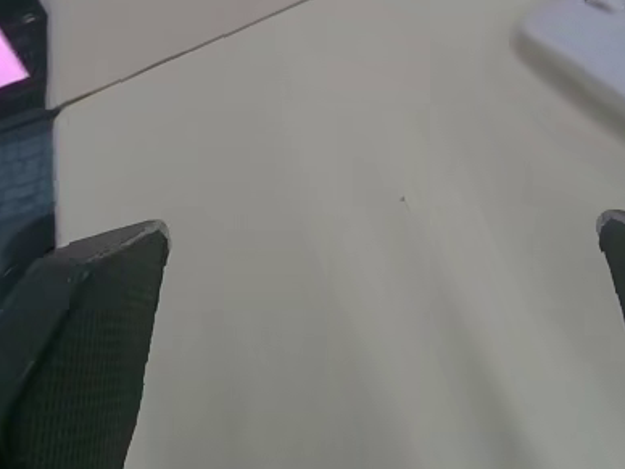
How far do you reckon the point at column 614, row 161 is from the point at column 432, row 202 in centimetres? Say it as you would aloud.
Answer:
six centimetres
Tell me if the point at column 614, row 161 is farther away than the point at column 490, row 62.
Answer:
no
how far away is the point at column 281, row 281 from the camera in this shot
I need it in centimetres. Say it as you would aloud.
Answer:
twenty-three centimetres
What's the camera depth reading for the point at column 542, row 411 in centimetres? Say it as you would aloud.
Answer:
eighteen centimetres
